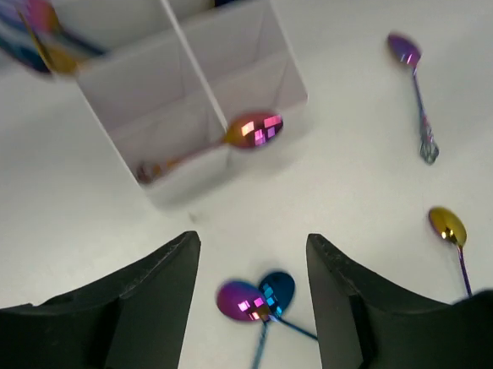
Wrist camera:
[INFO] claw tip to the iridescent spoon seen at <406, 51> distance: 41.1 cm
